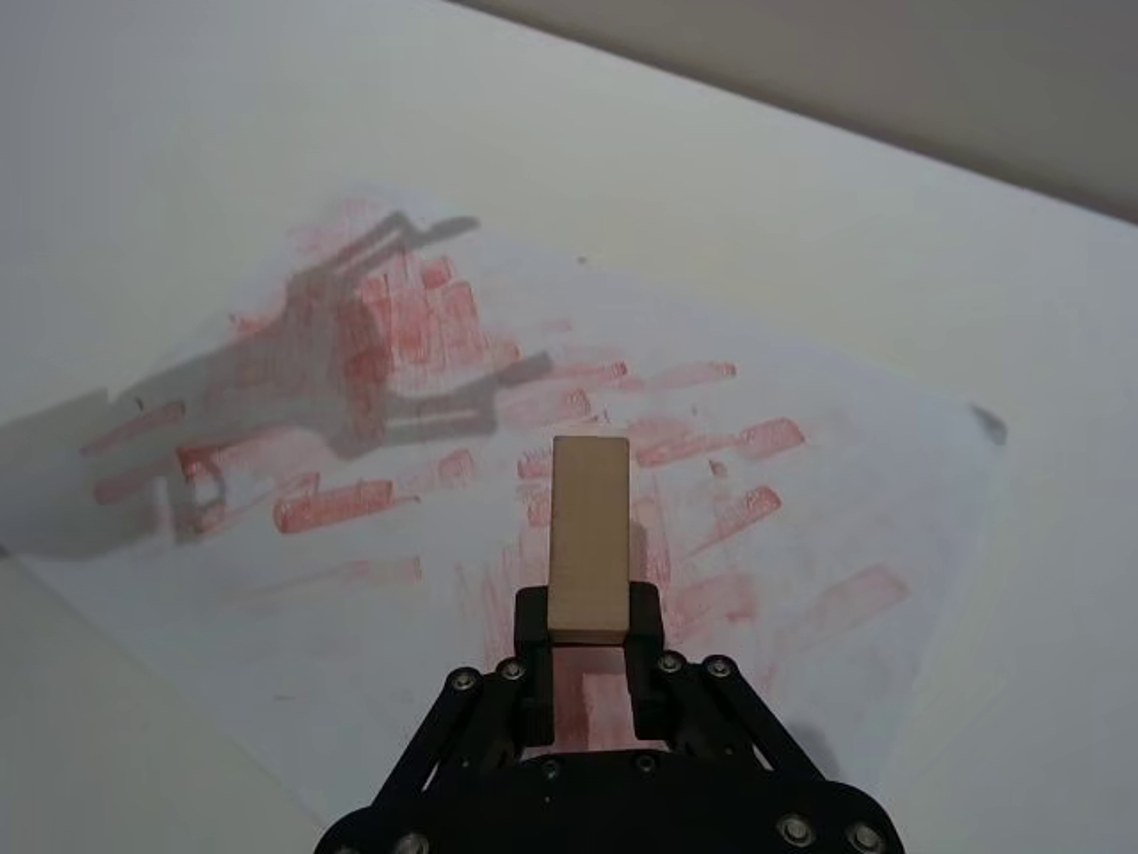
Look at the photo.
Question: Which is farther from the spot the photo was taken from, the stamp located at (591, 532) or the paper located at (854, 483)? Tell me briefly.
Answer: The more distant is the paper.

Question: Any idea how wide the stamp located at (591, 532) is? Tell me briefly.
Answer: Around 1.9 cm across.

Question: How much does the stamp located at (591, 532) measure along its longest side? Tell me briefly.
Answer: About 4.9 cm, I think.

